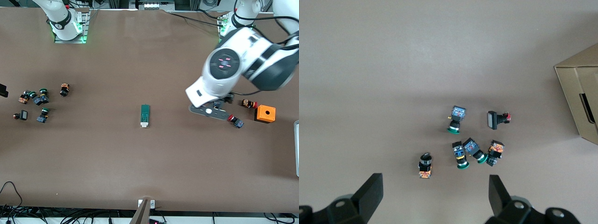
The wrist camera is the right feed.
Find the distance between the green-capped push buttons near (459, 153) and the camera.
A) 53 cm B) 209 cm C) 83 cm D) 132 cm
A
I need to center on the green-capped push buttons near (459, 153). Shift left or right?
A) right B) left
A
